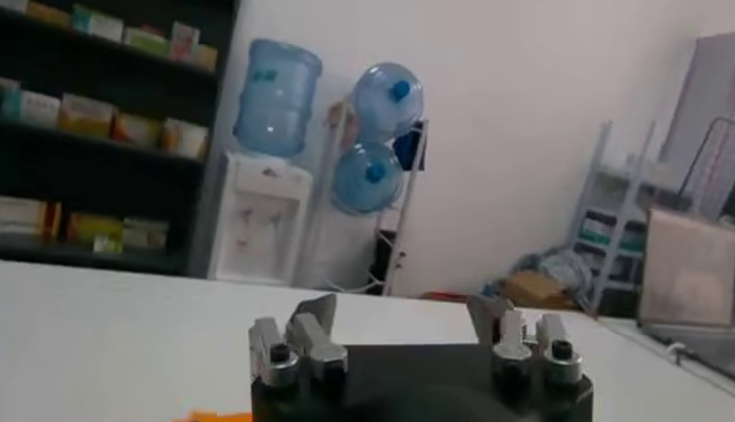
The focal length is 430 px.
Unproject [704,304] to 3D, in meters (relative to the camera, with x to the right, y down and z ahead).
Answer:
(0.710, 0.197, 0.860)

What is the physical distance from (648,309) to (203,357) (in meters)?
0.834

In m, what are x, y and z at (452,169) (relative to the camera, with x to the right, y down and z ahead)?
(0.450, -0.219, 2.228)

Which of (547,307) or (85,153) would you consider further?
(547,307)

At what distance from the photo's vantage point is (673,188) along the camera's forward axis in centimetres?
257.8

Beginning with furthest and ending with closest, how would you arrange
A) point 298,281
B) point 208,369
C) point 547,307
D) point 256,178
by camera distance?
point 547,307
point 298,281
point 256,178
point 208,369

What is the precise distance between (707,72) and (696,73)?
0.188 feet

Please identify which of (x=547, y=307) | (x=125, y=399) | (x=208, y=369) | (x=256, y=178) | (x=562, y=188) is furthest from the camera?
(x=562, y=188)

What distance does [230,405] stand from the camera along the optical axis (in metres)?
0.351

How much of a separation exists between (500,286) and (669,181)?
1.326m

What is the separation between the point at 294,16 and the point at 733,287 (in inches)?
67.92

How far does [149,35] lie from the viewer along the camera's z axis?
1495 mm

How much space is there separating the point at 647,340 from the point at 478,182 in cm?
158.2

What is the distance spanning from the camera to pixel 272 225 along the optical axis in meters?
1.574

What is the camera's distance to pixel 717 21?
2.659 metres

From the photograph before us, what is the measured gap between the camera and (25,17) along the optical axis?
1.331 m

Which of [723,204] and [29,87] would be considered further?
[723,204]

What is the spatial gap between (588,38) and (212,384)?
263.4 centimetres

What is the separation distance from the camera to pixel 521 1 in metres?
2.120

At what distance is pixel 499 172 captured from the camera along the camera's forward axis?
7.665ft

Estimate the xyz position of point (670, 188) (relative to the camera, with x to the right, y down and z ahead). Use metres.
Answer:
(1.923, -0.140, 2.591)

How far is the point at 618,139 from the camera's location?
257.1 cm

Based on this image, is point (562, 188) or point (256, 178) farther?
point (562, 188)
